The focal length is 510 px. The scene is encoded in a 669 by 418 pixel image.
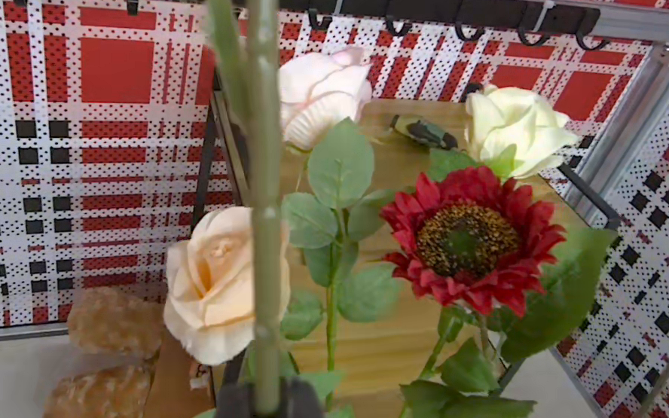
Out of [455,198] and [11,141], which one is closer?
[455,198]

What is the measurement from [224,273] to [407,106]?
13.51 inches

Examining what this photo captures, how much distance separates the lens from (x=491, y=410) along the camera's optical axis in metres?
0.311

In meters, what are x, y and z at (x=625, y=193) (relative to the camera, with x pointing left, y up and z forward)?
(-0.407, 0.029, 0.796)

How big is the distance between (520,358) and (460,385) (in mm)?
46

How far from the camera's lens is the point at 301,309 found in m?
0.360

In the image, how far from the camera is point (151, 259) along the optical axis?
2.193 feet

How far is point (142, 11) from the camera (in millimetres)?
433

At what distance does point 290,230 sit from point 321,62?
101 mm

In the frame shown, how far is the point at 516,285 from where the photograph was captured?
26.2cm

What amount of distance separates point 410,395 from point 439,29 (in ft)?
1.241

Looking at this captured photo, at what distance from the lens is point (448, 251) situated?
0.950 ft

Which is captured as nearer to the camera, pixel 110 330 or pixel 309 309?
pixel 309 309

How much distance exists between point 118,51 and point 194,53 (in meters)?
0.074

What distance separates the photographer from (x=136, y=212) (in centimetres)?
60.5

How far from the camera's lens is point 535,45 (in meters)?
0.619

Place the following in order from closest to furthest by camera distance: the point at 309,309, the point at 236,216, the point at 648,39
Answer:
the point at 236,216
the point at 309,309
the point at 648,39

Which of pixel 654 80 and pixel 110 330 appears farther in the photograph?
pixel 654 80

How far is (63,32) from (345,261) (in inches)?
12.50

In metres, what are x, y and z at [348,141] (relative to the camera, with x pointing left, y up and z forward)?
(-0.007, 0.039, 0.308)

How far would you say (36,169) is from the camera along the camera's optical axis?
51.1 centimetres

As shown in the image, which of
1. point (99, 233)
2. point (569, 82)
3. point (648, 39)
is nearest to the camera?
point (99, 233)

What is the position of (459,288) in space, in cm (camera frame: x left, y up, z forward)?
(-5.9, -3.4, 27.0)
